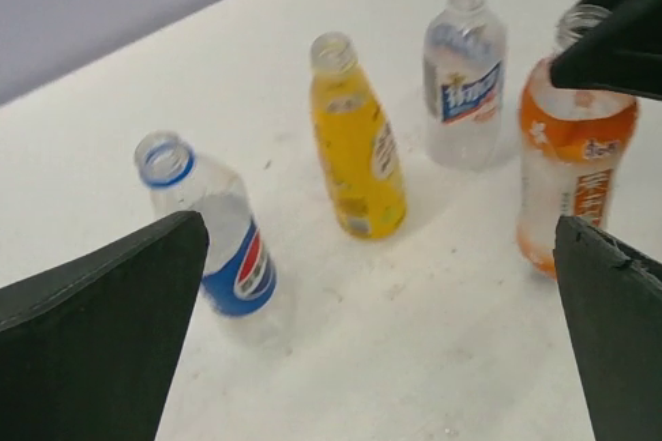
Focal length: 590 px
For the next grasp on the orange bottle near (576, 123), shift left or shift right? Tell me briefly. My answer: right.
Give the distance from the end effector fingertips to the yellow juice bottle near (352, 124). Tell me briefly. About 10.8 inches straight-line.
